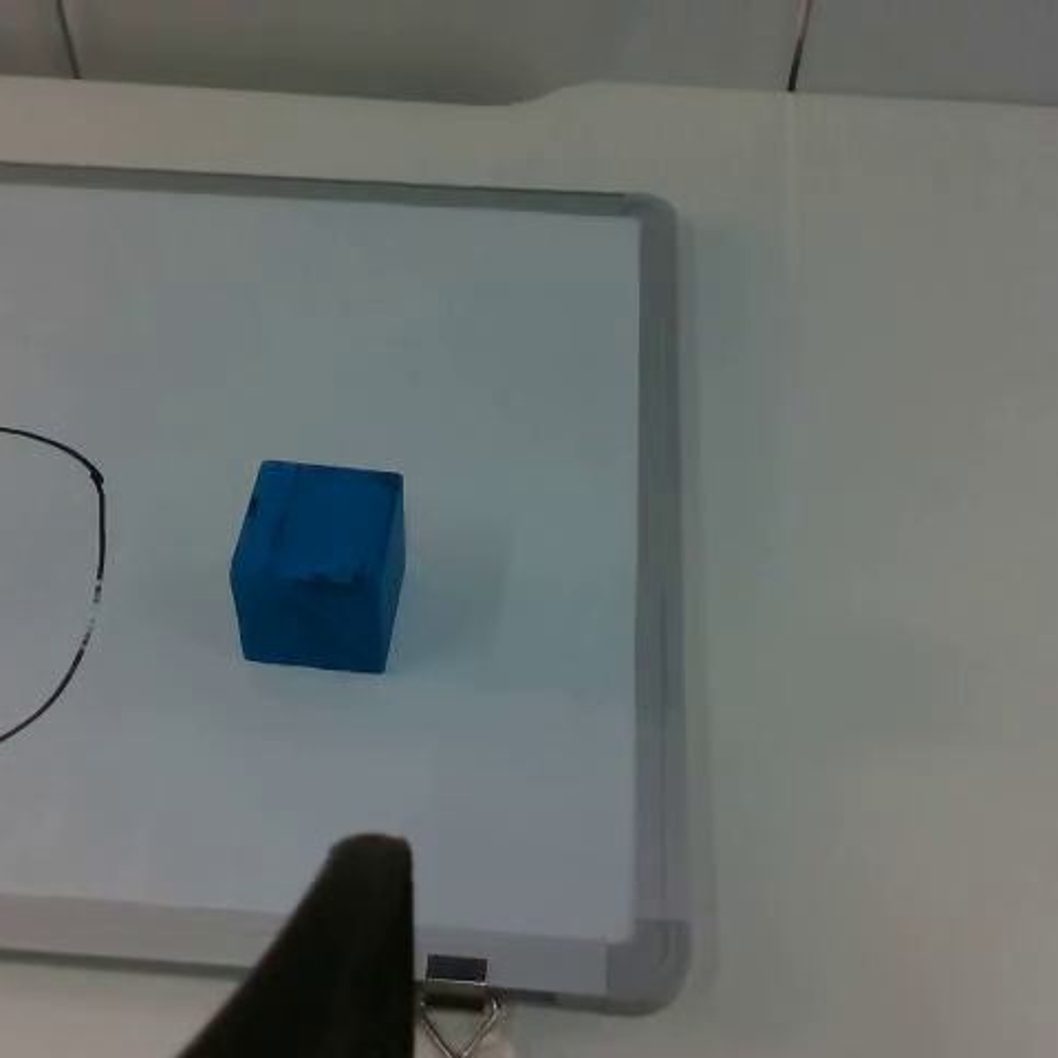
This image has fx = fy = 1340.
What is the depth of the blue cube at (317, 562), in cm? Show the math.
Real span ≈ 6.7 cm
Endpoints: (306, 664), (328, 467)
Span in the image = √((328 - 306)² + (664 - 467)²) = 198 px
Depth = focal length · real span / span in the image = 1340 · 6.7 / 198 = 45.3 cm
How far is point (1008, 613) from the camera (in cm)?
48.3
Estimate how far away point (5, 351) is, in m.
0.568
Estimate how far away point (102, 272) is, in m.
0.602
